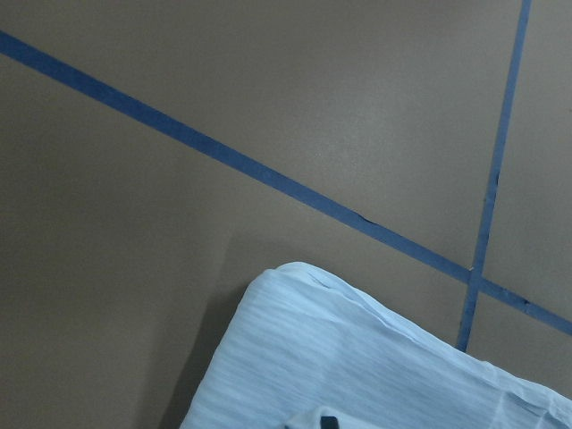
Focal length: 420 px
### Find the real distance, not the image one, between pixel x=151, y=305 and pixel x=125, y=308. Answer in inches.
about 0.5 inches

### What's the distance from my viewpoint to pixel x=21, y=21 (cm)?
about 19.9 centimeters

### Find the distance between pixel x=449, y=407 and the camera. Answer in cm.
about 24.9 centimeters

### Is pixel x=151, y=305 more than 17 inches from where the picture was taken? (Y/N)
N

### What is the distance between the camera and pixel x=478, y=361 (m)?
about 0.263 meters

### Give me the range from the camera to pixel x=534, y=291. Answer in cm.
about 30.7 centimeters

